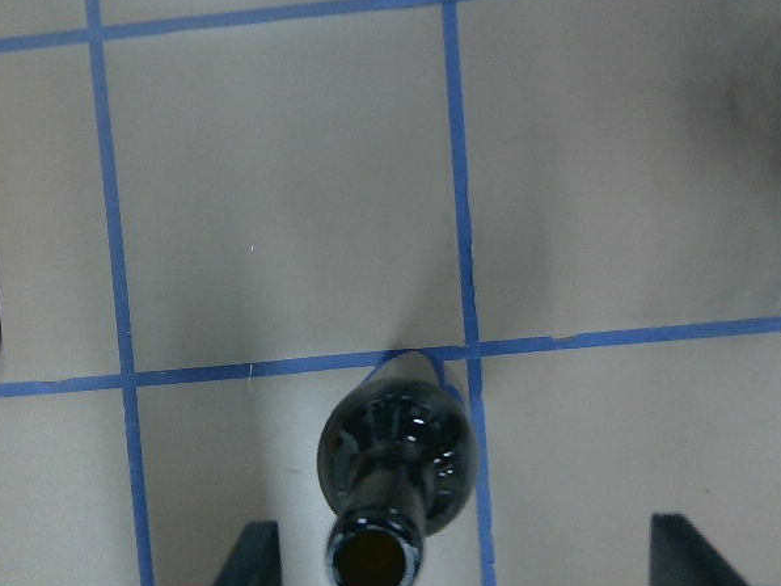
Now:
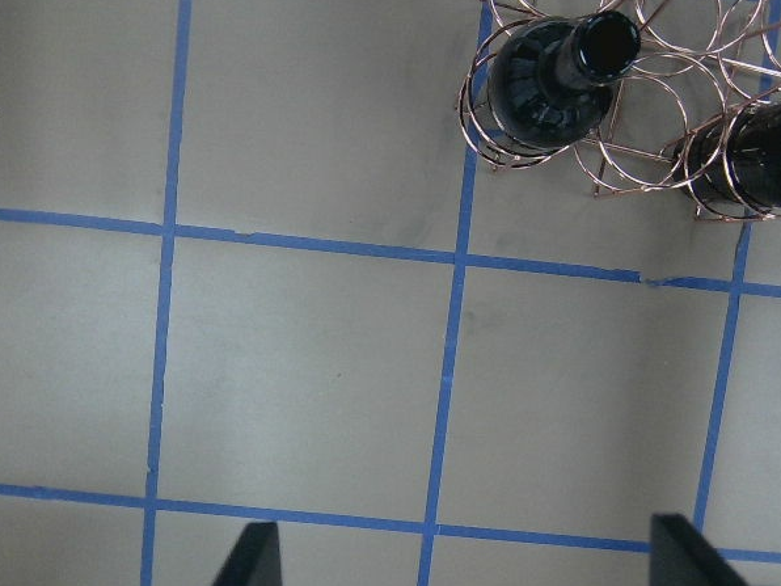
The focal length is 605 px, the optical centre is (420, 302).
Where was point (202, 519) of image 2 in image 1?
out of view
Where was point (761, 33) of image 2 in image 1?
out of view
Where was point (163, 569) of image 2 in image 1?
out of view
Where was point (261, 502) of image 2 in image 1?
out of view
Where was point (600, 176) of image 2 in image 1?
out of view
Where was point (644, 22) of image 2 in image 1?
out of view
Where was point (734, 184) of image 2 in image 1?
out of view
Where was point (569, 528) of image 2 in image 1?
out of view
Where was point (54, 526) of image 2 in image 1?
out of view
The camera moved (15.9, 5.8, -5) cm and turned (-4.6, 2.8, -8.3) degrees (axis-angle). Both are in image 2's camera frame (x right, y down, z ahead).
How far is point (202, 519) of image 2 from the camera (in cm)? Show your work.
Same point in image 1: out of view, so can't triangulate
Estimated depth: about 53.1 cm
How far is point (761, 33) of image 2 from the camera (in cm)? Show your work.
Same point in image 1: out of view, so can't triangulate
Estimated depth: about 49.3 cm
